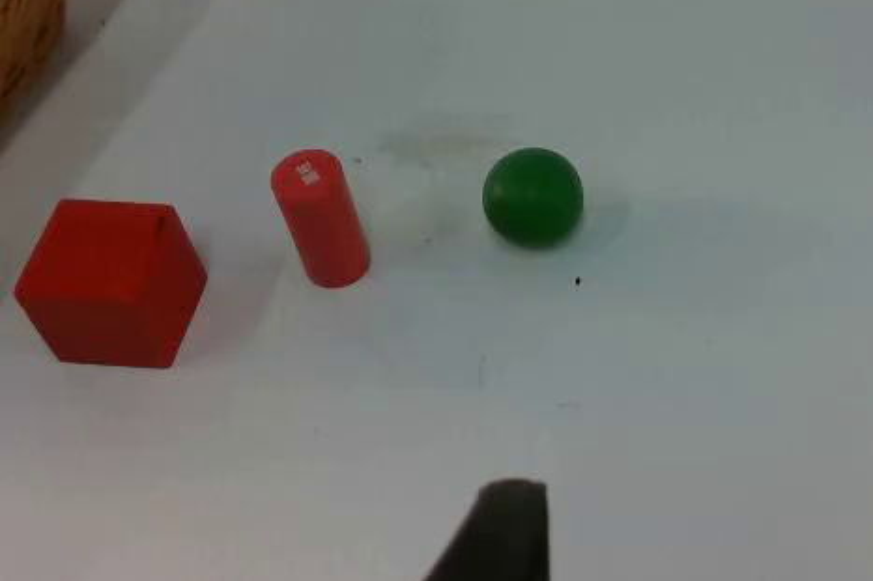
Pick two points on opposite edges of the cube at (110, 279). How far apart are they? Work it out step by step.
True size ≈ 6.8 cm
Endpoints: (105, 365), (116, 203)
Apparent size = √((116 − 105)² + (365 − 203)²) = 162 px
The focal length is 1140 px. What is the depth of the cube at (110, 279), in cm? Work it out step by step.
Distance = focal length × true size / apparent size = 1140 × 6.8 / 162 = 47.9 cm
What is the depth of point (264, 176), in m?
0.55
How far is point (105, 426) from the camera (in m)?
0.46
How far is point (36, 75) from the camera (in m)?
0.60
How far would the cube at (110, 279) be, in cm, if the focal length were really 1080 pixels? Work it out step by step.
Distance = focal length × true size / apparent size = 1080 × 6.8 / 162 = 45.3 cm
